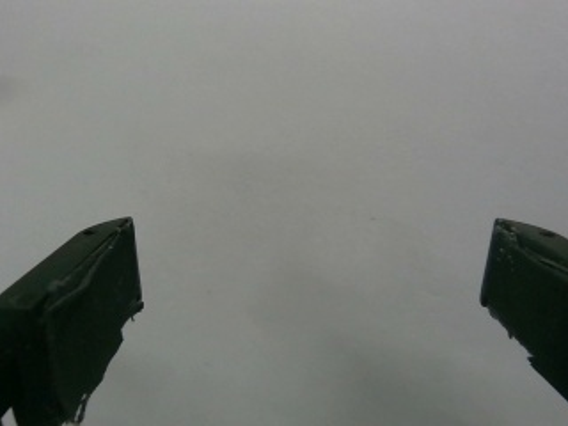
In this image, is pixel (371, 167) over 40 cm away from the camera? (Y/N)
N
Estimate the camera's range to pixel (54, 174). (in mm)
Its depth is about 180 mm.
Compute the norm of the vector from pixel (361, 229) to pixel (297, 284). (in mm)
approx 38 mm
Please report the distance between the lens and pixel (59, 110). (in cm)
It's 20.5 cm away.
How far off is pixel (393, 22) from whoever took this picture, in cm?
Maybe 25.0 cm.
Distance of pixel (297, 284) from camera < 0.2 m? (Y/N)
Y
